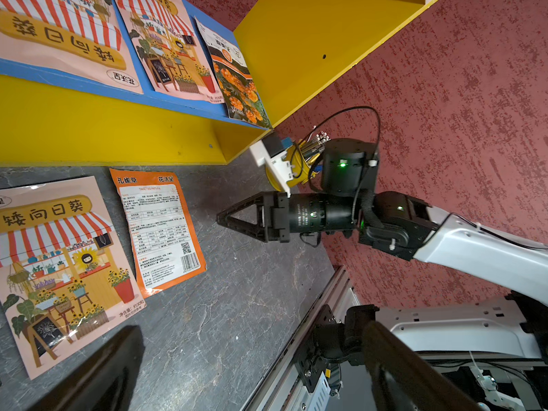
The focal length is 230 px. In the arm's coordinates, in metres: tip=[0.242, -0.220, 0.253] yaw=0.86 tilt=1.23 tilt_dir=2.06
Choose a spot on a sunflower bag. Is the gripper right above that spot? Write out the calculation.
Sunflower bag: pixel (50, 256)
Spot straight below the gripper: (82, 359)
Error right in the image ≈ -0.062 m
Error up in the image ≈ 0.086 m
Image right, in the arm's axes = (cos(yaw), sin(yaw)) = (cos(0.86), sin(0.86)) = (0.652, 0.758)
Image up, in the arm's axes = (-sin(yaw), cos(yaw)) = (-0.758, 0.652)
Move = error right * image right + error up * image up = -0.062 * (0.652, 0.758) + 0.086 * (-0.758, 0.652) = (-0.106, 0.009) m
Goal = tip + move = (0.242, -0.220) + (-0.106, 0.009) = (0.136, -0.211) m
Length of the move = sqrt((-0.106)^2 + 0.009^2) = 0.106 m
Lined up (within 0.02 m)? 0.106 >= 0.02, so no
